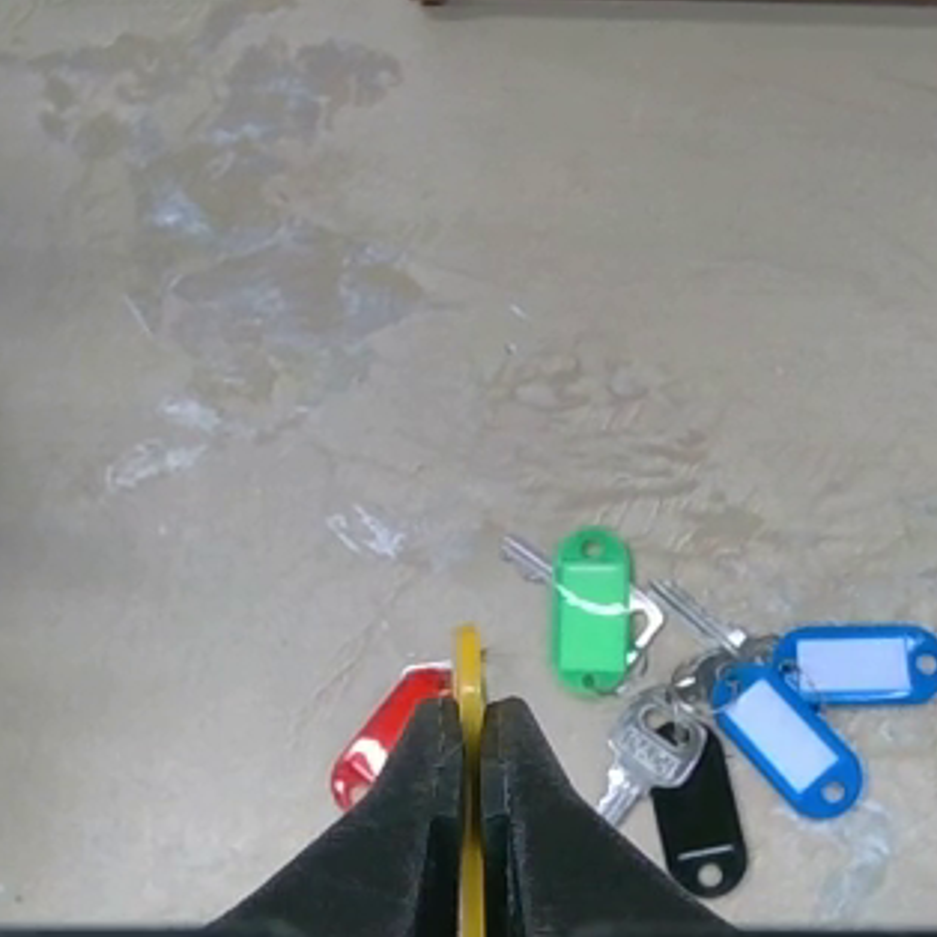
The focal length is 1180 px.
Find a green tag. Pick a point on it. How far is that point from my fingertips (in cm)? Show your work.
Where the fingertips would meet: pixel (473, 725), depth: about 15.0 cm
Green tag: pixel (592, 562), depth: about 33.9 cm
Forward = object depth - fingertip depth = 33.9 - 15.0 = 18.9 cm
Right of the fingertips: about 3.3 cm
Down from the fingertips: about -2.7 cm
Total distance = sqrt(forward^2 + right^2 + down^2) = sqrt(18.9^2 + 3.3^2 + (-2.7)^2) = 19.4 cm
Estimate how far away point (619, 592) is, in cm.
33.5
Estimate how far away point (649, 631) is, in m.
0.335
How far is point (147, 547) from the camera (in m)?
0.361
